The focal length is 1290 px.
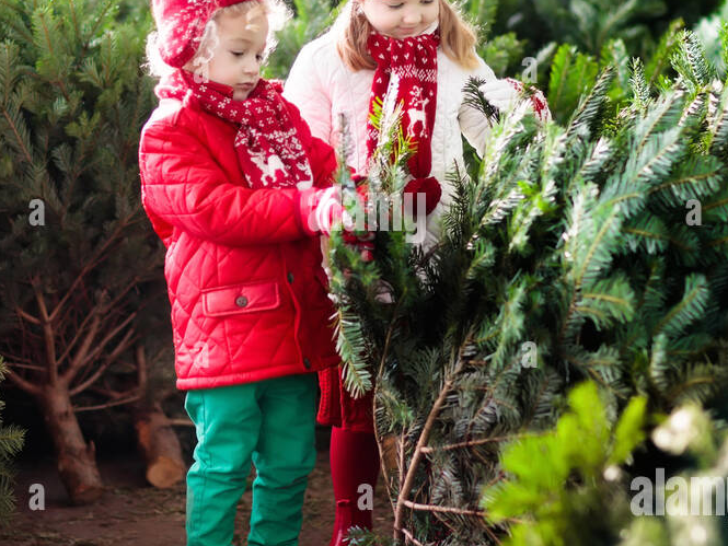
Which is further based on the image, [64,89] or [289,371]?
[64,89]

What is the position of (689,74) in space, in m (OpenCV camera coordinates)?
(0.87, -0.53, 3.47)

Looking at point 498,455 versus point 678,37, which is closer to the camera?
point 498,455

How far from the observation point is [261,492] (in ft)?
12.2

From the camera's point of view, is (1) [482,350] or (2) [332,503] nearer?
(1) [482,350]

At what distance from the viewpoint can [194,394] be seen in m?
3.59

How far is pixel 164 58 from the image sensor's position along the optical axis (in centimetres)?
346

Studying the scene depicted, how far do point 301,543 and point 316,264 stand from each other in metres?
1.16

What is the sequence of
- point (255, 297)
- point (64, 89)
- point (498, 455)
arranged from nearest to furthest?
1. point (498, 455)
2. point (255, 297)
3. point (64, 89)

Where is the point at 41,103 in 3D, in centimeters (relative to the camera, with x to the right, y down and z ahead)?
(-109, -57, 436)

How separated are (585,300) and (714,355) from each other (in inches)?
11.3

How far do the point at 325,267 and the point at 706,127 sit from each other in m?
0.95

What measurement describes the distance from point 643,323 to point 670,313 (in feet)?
0.23

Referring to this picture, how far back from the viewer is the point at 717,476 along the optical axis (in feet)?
7.06

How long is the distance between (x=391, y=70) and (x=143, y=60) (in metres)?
1.20

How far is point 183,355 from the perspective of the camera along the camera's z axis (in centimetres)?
352

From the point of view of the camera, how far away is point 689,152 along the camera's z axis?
284 cm

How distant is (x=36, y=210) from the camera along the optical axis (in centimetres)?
442

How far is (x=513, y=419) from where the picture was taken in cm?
284

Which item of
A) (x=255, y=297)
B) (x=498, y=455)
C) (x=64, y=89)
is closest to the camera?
(x=498, y=455)

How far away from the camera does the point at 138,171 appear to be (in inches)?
182

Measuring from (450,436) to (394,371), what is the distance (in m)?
0.22

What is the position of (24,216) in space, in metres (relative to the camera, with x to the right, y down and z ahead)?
(-1.17, -0.20, 4.44)
